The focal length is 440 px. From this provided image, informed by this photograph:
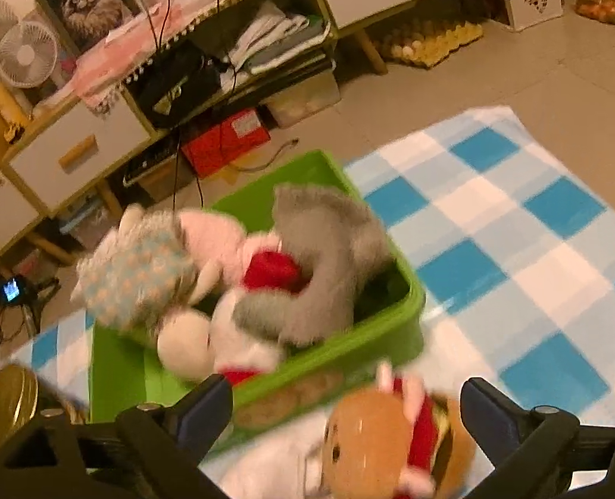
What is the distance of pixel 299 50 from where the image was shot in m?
1.059

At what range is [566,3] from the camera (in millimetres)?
1191

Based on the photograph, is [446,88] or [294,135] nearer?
[446,88]

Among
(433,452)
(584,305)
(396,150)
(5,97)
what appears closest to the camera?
(433,452)

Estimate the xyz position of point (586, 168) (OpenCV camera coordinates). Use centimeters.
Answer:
(54.5, -17.1, 74.3)

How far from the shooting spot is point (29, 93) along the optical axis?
109.0 centimetres

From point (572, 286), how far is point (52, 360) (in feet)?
1.800

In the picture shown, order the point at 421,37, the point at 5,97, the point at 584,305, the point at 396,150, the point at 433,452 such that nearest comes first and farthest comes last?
the point at 433,452
the point at 584,305
the point at 396,150
the point at 5,97
the point at 421,37

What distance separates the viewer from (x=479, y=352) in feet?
0.904

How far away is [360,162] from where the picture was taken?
18.46 inches

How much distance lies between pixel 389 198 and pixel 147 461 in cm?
37.0

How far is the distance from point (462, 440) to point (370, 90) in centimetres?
114.6

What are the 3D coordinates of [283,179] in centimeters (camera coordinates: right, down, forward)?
(-2.3, -6.4, 40.3)

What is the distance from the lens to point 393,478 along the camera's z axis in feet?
0.595

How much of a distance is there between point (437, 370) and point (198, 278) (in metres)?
0.196

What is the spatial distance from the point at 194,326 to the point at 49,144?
3.152 feet

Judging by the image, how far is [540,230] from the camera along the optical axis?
12.59 inches

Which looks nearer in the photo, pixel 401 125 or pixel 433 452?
pixel 433 452

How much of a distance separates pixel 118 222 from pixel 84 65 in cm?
47.7

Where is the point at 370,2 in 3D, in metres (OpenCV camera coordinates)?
(0.153, -0.658, 1.036)

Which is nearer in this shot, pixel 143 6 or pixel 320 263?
pixel 320 263

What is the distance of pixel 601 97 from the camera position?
852mm

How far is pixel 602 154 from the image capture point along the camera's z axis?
2.454 ft
